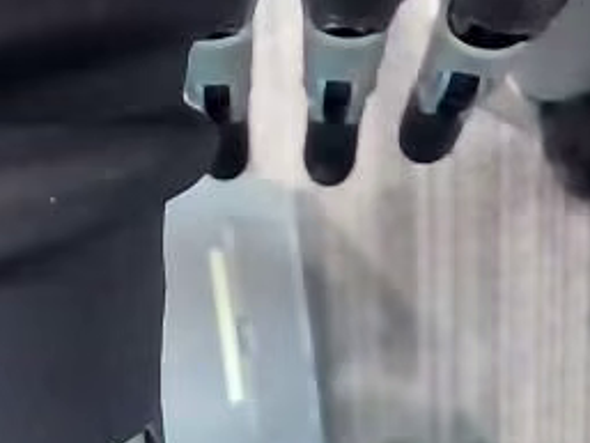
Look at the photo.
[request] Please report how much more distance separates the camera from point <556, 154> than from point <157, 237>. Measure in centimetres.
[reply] 15.3 cm
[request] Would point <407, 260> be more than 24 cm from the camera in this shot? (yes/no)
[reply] Yes
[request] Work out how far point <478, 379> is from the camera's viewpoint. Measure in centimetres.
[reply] 47.6 cm
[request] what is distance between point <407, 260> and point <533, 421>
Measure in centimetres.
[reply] 13.9 cm
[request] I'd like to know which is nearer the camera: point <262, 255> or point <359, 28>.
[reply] Point <359, 28>
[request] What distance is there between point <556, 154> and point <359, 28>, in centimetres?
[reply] 12.0 cm
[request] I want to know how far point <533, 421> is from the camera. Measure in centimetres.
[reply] 46.4 cm
